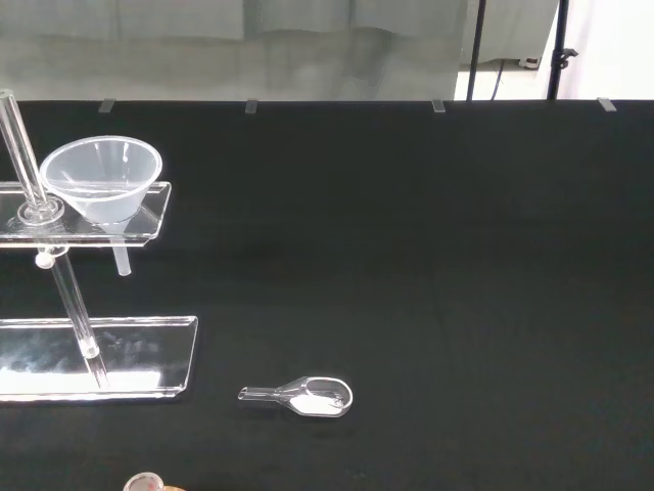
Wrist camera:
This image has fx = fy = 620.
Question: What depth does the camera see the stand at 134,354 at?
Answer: 63.4 cm

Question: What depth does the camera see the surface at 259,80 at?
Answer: 133.8 cm

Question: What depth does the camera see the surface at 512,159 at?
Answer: 93.3 cm

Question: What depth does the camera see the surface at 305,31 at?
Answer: 127.5 cm

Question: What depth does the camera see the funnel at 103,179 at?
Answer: 52.3 cm

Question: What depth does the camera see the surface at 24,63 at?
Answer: 128.0 cm

